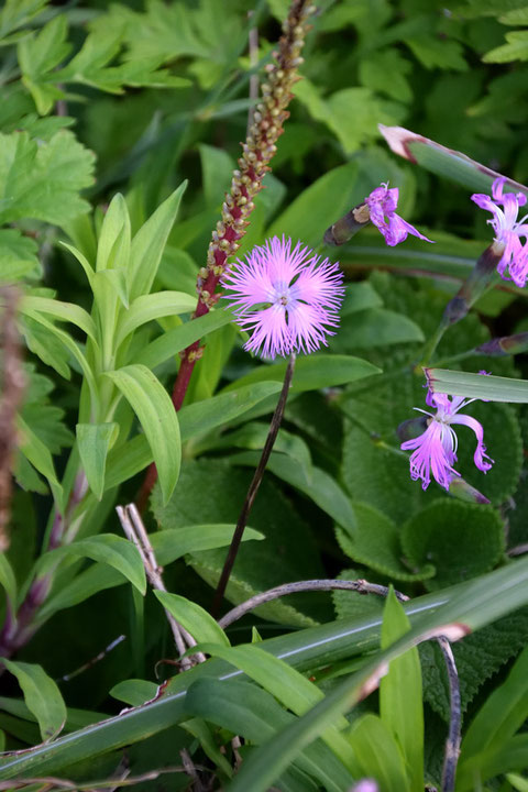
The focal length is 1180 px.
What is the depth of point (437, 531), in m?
0.465
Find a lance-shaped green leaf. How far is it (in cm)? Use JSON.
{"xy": [163, 553], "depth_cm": 40.0}
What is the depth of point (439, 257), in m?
0.537
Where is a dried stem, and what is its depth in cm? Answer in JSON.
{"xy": [253, 488], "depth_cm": 38.0}
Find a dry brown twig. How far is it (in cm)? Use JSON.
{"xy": [155, 579], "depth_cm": 38.9}
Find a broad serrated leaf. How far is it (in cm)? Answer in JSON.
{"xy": [399, 403], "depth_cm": 50.1}
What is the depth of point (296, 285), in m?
0.372
